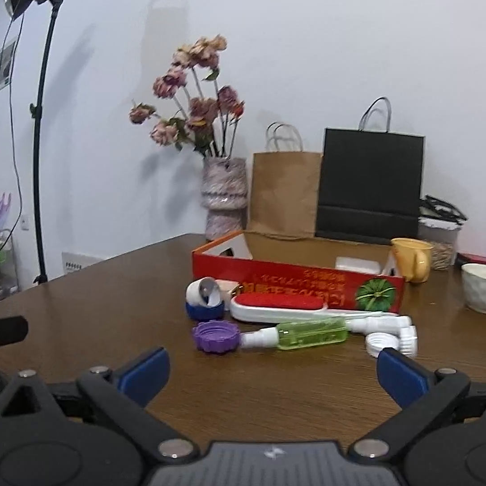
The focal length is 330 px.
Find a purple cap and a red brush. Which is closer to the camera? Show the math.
Purple cap: pixel (213, 335), depth ≈ 36.8 cm
Red brush: pixel (248, 299), depth ≈ 45.3 cm
Depths: 36.8 < 45.3
Closer to the camera: purple cap
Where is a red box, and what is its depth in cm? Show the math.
Location: (263, 262)
Opposite edges: (192, 257), (404, 282)
Span in pixels = sqrt((404 - 192)^2 + (282 - 257)^2) = 213 px
Physical span ≈ 32.3 cm
Depth = focal length * physical span / span in pixels = 330 * 32.3 / 213 = 50.0 cm
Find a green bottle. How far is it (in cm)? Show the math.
Location: (300, 333)
Opposite edges: (240, 341), (347, 329)
Span in pixels = sqrt((347 - 240)^2 + (341 - 329)^2) = 108 px
Physical span ≈ 13.0 cm
Depth = focal length * physical span / span in pixels = 330 * 13.0 / 108 = 39.7 cm
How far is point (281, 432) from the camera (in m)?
0.26
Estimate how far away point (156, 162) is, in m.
1.06
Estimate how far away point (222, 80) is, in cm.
91.1
